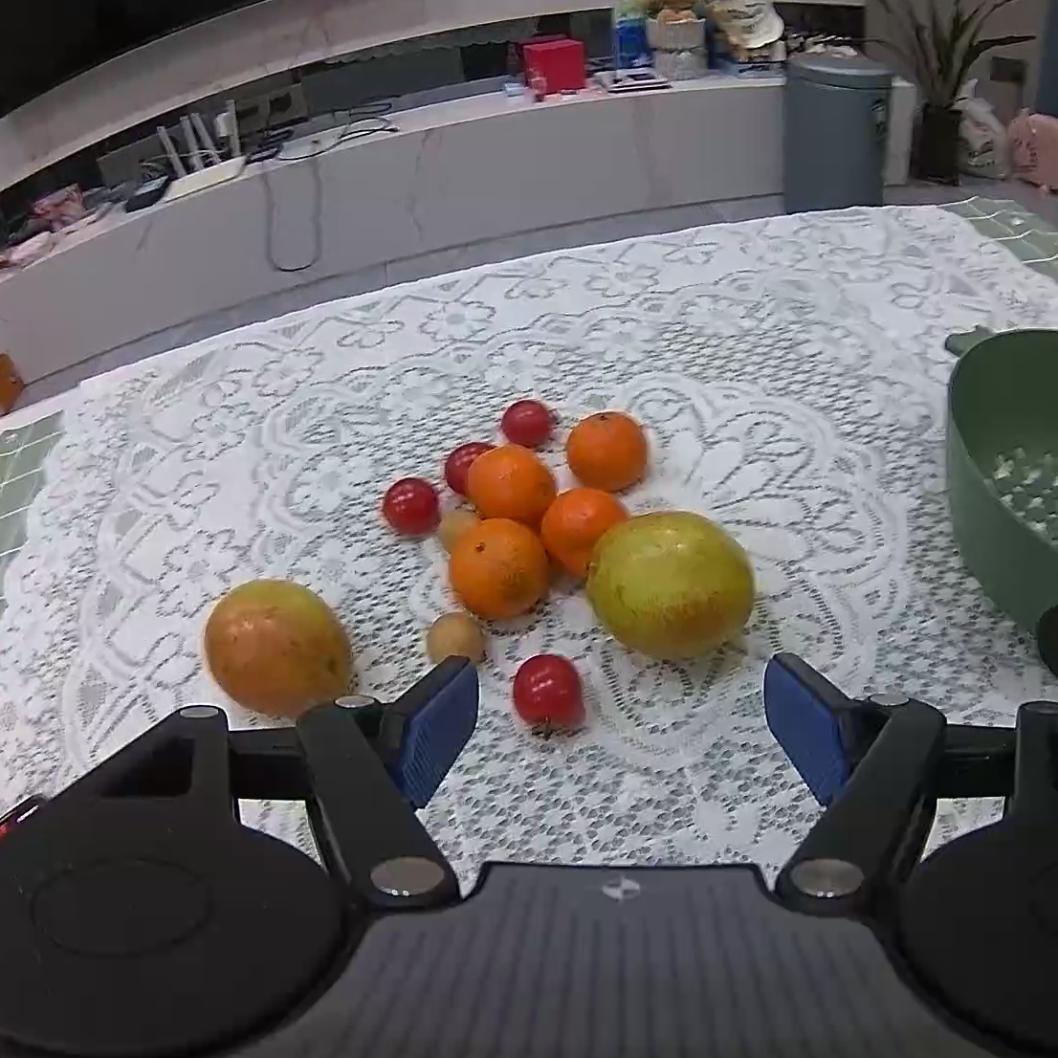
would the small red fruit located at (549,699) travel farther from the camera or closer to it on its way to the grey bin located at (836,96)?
farther

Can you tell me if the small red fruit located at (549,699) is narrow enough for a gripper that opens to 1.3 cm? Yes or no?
no

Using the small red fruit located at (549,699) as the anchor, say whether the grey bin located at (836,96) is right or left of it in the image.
right

